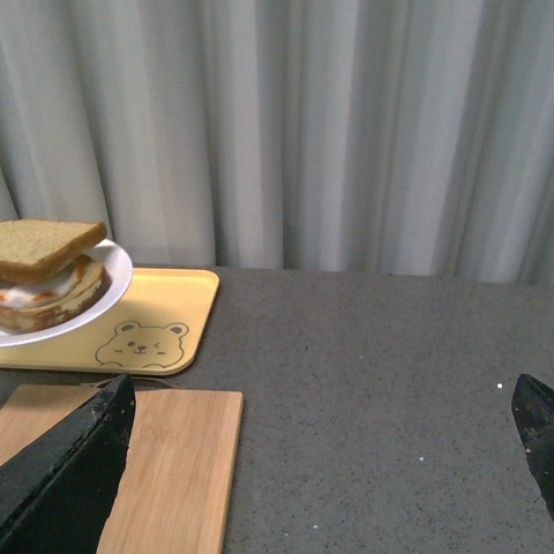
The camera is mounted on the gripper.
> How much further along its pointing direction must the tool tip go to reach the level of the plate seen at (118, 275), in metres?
0.343 metres.
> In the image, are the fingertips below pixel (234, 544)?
No.
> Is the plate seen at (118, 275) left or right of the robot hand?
Left.
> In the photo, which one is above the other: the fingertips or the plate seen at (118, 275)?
The plate seen at (118, 275).
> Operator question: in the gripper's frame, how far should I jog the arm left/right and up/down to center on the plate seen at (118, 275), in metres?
Left 0.175 metres, then down 0.164 metres.
